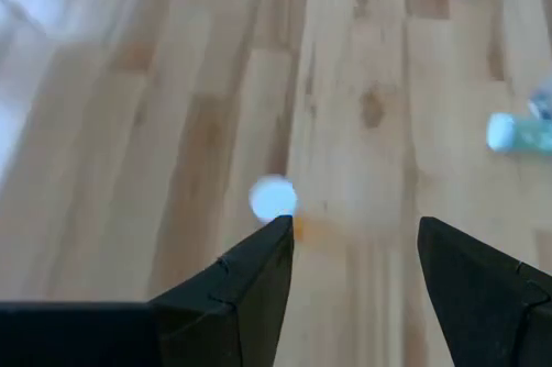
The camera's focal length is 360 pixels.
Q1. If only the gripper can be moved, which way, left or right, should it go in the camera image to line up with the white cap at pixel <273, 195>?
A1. left

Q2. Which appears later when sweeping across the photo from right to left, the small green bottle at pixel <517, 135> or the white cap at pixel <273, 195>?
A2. the white cap

